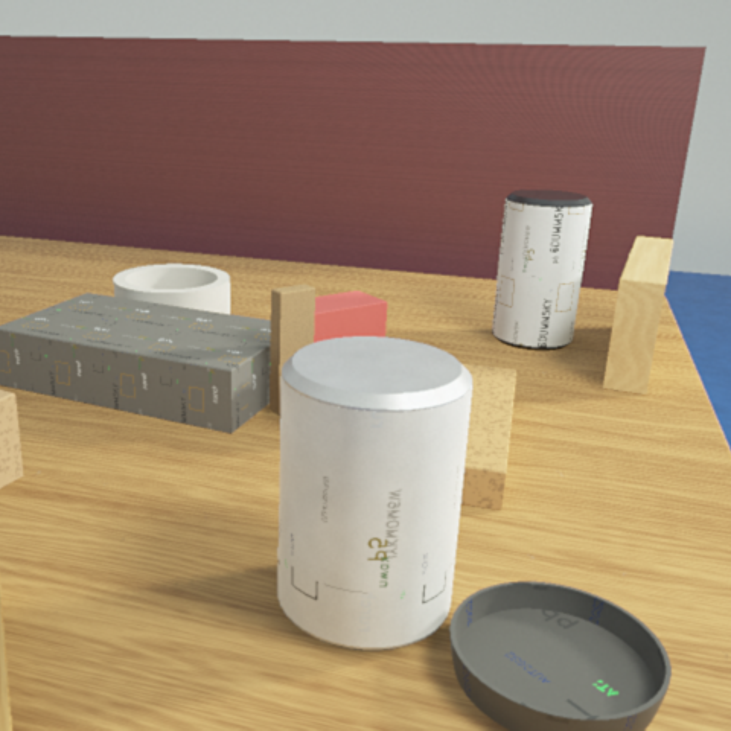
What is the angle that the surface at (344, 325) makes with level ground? 90°
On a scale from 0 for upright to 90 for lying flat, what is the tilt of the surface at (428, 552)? 0°
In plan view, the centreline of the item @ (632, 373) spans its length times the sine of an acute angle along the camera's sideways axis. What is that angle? 19°
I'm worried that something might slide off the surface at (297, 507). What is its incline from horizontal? 90°
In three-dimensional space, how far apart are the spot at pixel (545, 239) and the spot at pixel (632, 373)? 5 inches
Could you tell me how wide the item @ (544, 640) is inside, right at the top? 3 inches
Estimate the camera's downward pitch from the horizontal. 20°
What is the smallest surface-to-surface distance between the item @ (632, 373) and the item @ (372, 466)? 11 inches
